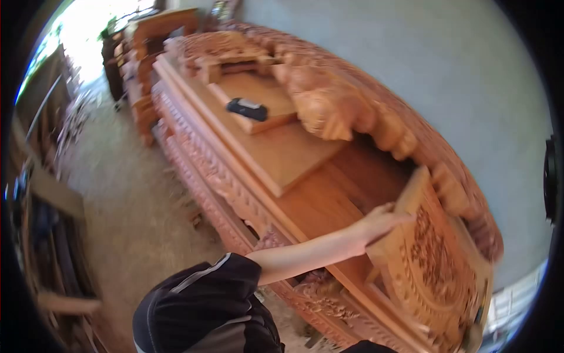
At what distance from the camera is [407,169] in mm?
571

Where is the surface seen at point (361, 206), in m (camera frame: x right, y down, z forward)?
(0.219, 0.071, 0.468)

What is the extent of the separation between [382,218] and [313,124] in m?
0.252

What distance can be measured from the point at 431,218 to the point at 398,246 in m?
0.234

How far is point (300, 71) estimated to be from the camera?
1.457 feet

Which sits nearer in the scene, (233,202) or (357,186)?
(357,186)

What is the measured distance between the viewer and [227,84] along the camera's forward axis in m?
0.535

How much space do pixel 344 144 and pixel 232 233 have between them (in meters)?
0.648

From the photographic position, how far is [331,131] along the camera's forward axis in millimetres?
383

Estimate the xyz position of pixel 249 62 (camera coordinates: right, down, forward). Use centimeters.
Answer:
(-12.2, -43.3, 55.4)

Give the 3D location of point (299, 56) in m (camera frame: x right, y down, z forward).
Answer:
(0.059, -0.449, 0.539)

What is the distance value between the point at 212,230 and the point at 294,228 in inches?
55.74

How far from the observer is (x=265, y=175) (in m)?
0.399

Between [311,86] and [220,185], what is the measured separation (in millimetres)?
412

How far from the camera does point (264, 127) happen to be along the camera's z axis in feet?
1.442

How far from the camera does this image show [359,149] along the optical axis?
558 mm

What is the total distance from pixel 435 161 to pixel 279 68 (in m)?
0.585

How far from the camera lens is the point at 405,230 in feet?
0.938

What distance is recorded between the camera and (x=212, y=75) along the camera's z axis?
45.2cm
